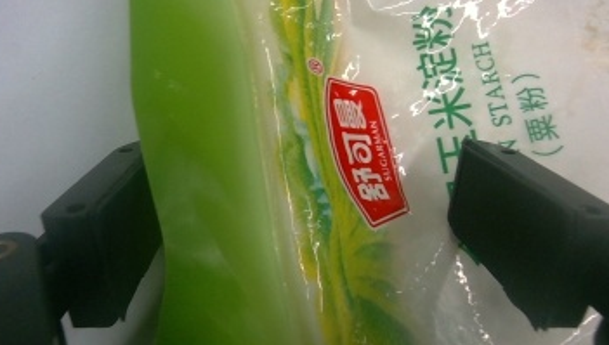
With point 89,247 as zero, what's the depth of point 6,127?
0.033 metres

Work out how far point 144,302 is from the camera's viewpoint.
0.090 metres

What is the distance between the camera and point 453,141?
0.105 metres

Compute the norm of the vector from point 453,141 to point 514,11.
0.058 metres

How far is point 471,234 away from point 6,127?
0.128 metres

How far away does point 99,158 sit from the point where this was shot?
0.104 metres

